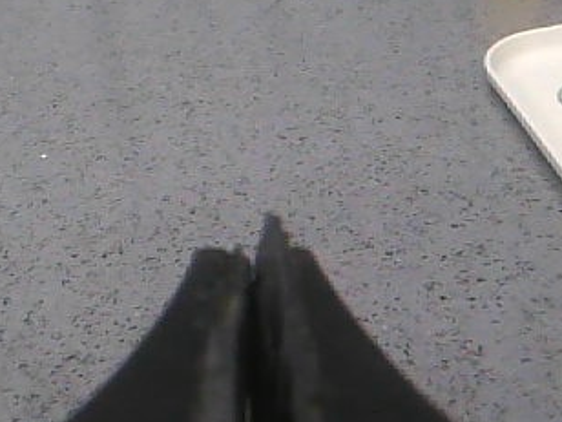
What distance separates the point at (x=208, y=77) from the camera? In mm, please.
520 mm, roughly.
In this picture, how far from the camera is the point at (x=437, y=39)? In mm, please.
Approximately 524 mm.
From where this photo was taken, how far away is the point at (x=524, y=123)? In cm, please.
42.2 cm or so.
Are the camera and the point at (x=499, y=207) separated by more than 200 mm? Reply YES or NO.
YES.
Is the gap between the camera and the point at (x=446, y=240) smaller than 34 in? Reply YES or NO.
YES.
